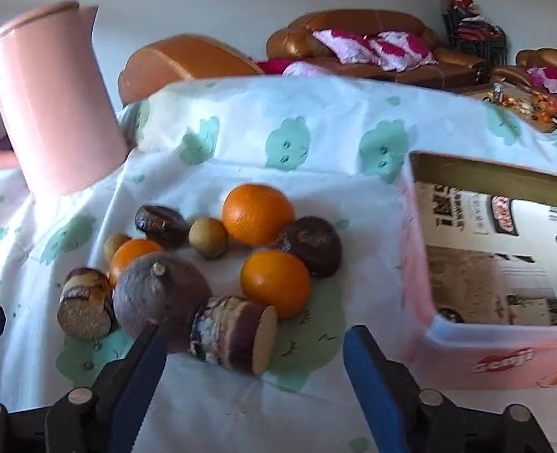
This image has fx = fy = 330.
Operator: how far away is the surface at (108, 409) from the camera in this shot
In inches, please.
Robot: roughly 2.5in
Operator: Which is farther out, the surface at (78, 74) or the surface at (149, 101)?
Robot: the surface at (149, 101)
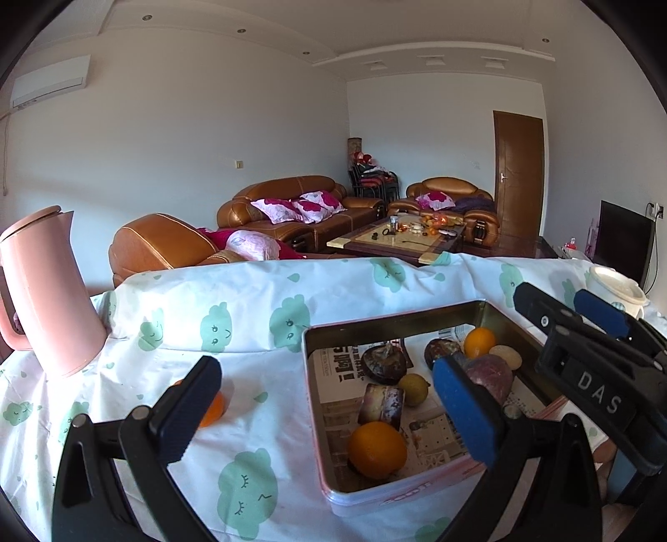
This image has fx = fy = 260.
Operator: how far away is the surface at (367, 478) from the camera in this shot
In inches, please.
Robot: roughly 5.1in
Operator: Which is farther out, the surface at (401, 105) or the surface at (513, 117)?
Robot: the surface at (401, 105)
